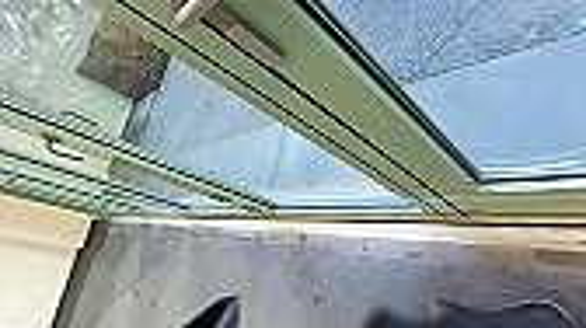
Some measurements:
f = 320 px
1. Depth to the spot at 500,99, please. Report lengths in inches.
43.1 in
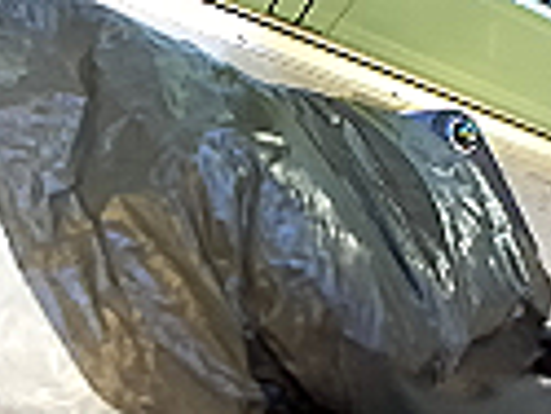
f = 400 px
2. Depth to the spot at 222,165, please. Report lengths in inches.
5.1 in
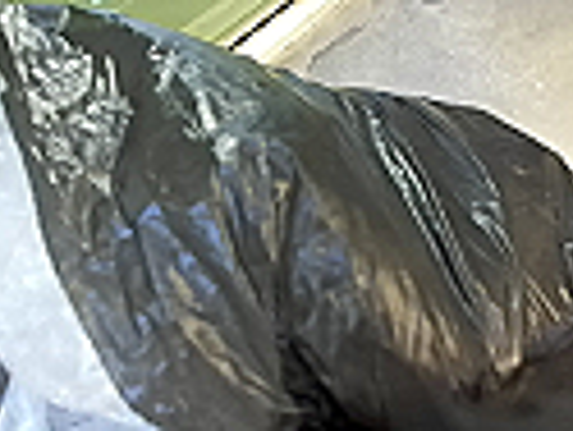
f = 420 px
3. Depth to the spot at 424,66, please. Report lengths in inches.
35.0 in
